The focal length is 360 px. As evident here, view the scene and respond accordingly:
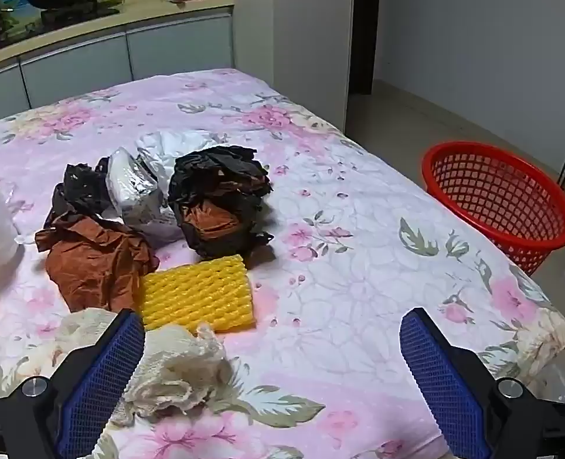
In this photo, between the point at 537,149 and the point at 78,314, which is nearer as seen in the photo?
the point at 78,314

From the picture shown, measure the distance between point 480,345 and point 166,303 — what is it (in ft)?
0.636

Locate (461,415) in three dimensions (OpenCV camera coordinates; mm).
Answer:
(42, 43, 69)

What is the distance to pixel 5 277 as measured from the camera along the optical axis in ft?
0.742

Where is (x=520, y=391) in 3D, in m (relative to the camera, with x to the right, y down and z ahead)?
(0.057, 0.039, 0.066)

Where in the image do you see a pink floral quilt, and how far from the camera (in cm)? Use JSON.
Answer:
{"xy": [328, 240], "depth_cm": 26.1}

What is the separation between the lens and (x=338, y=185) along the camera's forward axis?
31.8 cm

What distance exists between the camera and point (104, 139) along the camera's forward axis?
1.300 ft

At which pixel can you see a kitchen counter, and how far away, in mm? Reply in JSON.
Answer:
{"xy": [32, 40], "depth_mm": 797}

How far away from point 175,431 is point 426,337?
133 mm

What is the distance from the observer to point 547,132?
1.538 meters

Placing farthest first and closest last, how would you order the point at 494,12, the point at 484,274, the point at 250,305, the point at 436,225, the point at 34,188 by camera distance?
the point at 494,12
the point at 34,188
the point at 436,225
the point at 484,274
the point at 250,305

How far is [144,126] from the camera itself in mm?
419

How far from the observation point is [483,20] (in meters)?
1.571

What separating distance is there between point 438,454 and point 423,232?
170 mm

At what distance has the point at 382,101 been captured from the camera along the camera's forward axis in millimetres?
2373

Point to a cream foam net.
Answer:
[176,372]

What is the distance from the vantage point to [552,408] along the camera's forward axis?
0.192ft

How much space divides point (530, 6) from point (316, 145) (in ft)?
6.199

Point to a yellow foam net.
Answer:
[198, 302]

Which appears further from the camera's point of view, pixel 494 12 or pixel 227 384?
pixel 494 12
